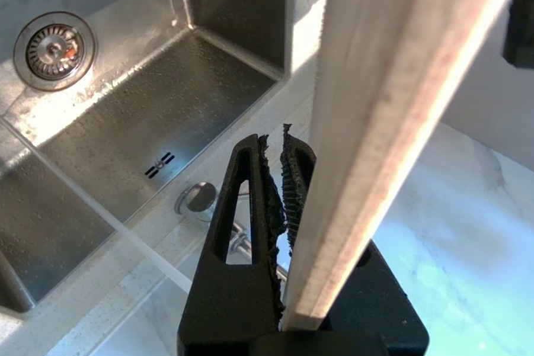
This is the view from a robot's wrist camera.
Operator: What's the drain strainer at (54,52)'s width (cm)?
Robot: 11 cm
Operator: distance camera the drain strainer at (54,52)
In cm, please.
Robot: 53 cm
